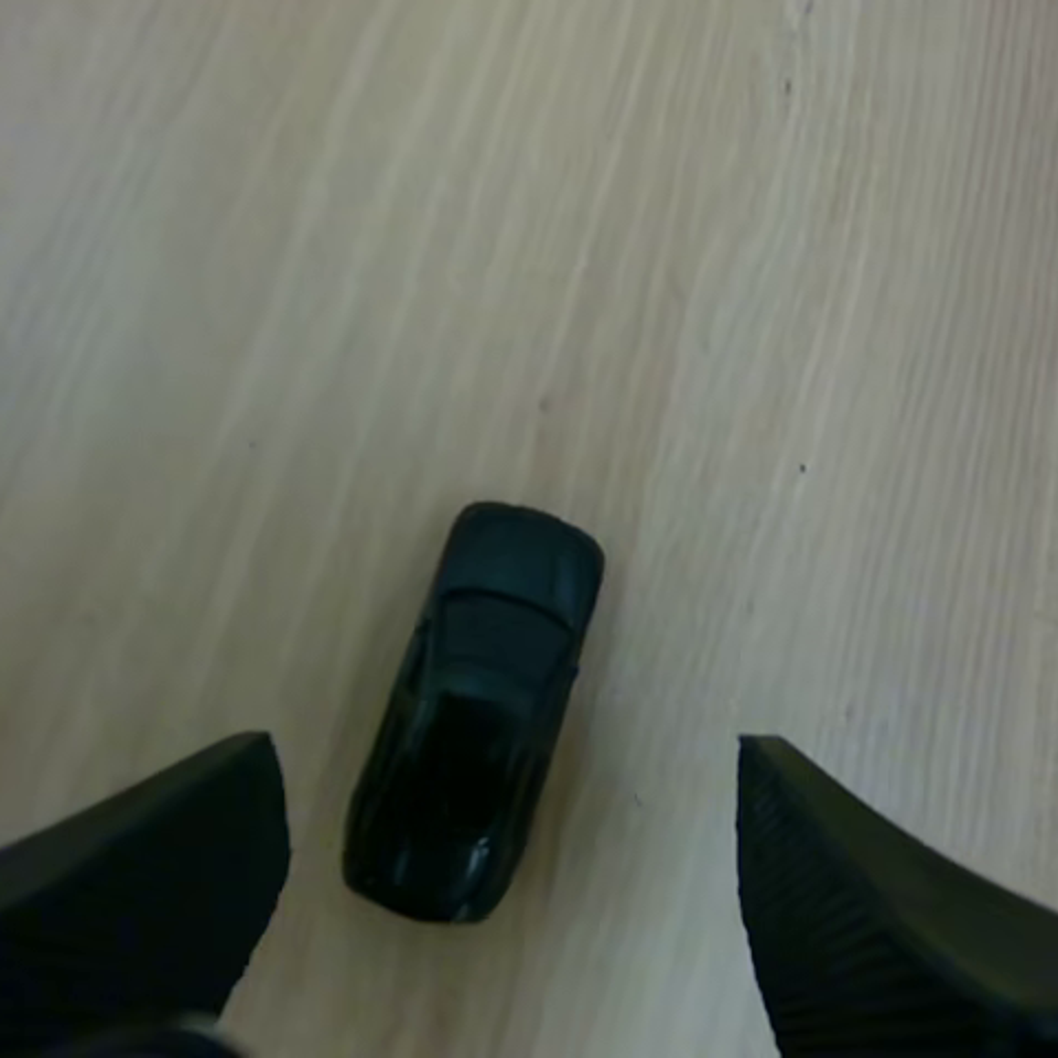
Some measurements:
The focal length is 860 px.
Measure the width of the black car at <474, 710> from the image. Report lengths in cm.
Roughly 2.7 cm
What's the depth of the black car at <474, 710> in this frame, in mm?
Roughly 130 mm
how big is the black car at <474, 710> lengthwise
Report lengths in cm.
Roughly 6.6 cm
